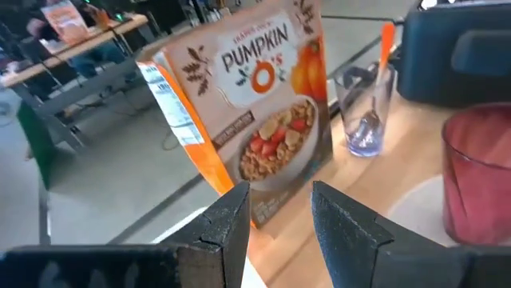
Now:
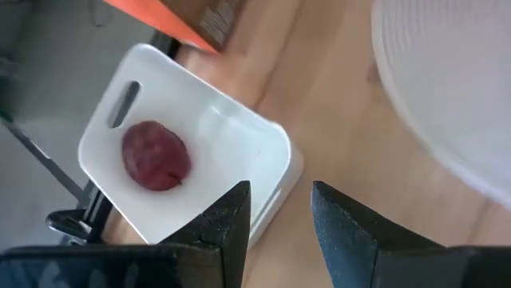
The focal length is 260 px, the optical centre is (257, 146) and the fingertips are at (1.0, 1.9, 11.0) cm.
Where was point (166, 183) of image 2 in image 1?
out of view
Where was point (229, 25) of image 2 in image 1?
[271, 212]
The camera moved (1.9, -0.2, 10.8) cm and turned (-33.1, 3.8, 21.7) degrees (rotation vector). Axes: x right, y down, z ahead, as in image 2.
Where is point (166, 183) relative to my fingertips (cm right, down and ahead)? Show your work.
Match in image 1: out of view, so can't triangulate
Depth ≈ 27.7 cm
Right of the camera = (x − centre x) × depth / focal length = (166 − 257) × 27.7 / 260 = -9.7 cm
Down from the camera = (y − centre y) × depth / focal length = (183 − 146) × 27.7 / 260 = 3.9 cm
From the fingertips = (right, down, depth) − fingertips = (-9.7, 3.9, 27.7) − (1.0, 1.9, 11.0) = (-10.7, 2.0, 16.7) cm
Would the fingertips close on that exact spot? no
